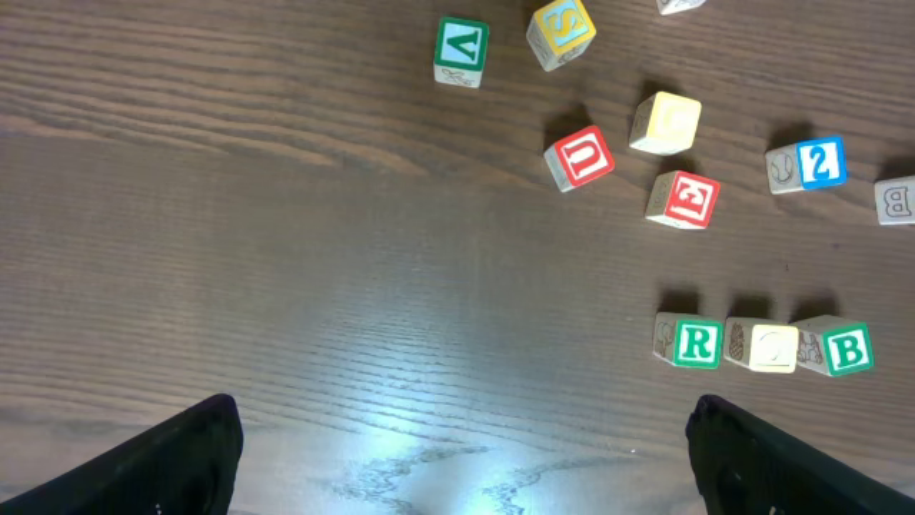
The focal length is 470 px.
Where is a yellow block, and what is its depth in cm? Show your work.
Pixel: (675, 109)
Edges: (667, 143), (680, 96)
Apparent size = √((680 - 667)² + (143 - 96)²) = 49 px
Physical size ≈ 2.9 cm
Depth = focal length · physical size / apparent size = 470 · 2.9 / 49 = 27.8 cm
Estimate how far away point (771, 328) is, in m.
0.29
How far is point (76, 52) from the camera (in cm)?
30.3
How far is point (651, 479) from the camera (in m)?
0.32
